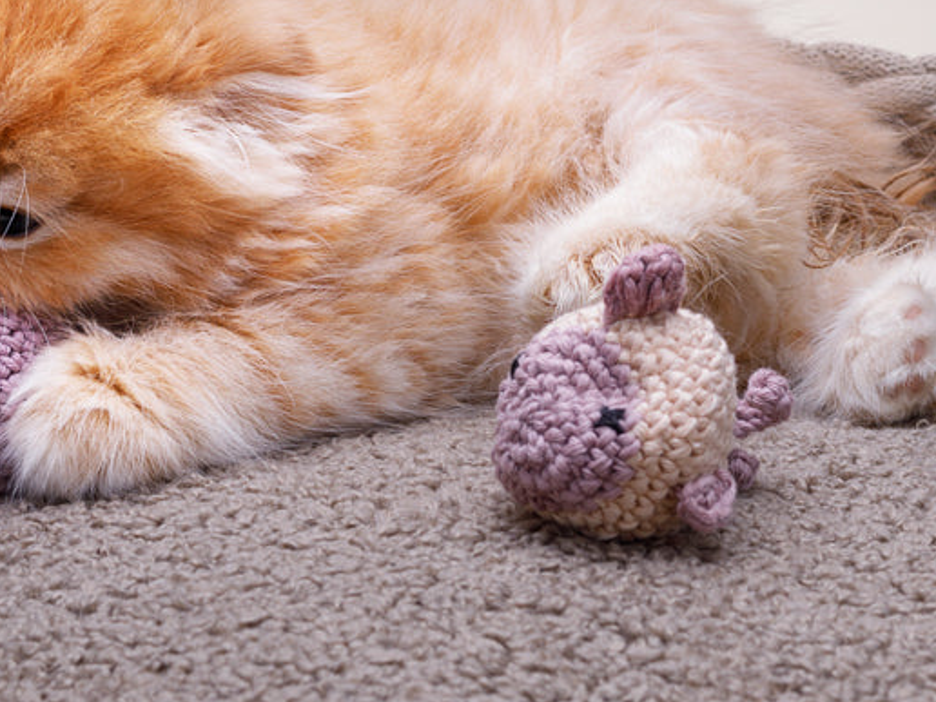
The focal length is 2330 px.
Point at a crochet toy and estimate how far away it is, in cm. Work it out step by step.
Location: (632, 412)
Edges: (534, 510), (715, 329)
Apparent size = √((715 − 534)² + (510 − 329)²) = 256 px
Actual size ≈ 4.2 cm
Depth = focal length × actual size / apparent size = 2330 × 4.2 / 256 = 38.2 cm
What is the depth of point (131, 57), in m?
0.432
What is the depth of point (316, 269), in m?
0.449
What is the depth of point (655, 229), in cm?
44.1
